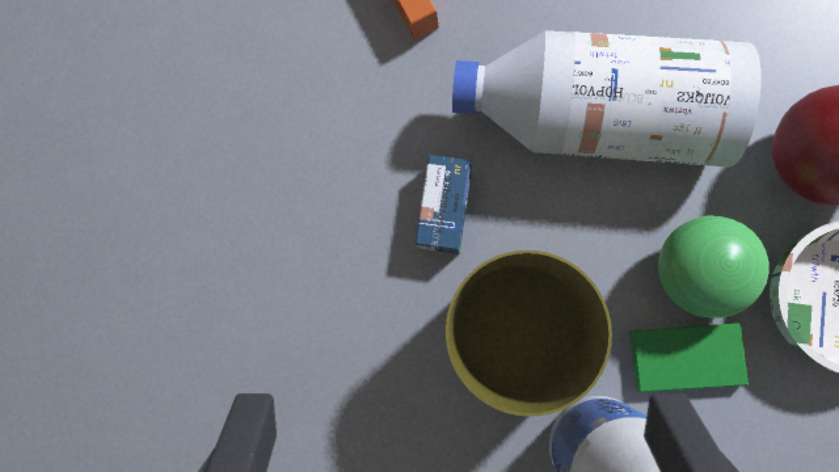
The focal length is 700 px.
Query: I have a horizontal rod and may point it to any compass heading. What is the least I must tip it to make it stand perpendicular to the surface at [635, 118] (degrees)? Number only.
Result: 54
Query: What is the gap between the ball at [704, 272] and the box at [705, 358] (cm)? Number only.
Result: 1
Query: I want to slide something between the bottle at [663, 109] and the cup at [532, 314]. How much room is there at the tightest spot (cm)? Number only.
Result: 6
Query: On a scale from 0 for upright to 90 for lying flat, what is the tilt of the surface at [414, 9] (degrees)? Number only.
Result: 90
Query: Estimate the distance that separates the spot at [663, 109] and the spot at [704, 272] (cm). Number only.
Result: 9
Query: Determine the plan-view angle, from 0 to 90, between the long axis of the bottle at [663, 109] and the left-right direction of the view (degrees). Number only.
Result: 6
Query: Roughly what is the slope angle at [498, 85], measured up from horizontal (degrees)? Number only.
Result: 36
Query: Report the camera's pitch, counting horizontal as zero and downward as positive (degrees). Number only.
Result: 81
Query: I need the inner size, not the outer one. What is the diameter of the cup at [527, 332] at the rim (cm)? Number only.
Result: 8
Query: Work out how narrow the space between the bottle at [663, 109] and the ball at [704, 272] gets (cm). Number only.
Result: 3
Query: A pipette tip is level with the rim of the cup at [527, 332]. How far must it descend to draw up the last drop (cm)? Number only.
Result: 8
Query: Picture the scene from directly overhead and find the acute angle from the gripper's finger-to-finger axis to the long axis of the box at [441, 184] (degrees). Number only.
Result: 82
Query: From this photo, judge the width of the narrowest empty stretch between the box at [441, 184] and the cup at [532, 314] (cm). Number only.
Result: 2
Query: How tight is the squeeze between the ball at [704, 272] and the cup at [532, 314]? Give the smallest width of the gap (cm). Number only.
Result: 4
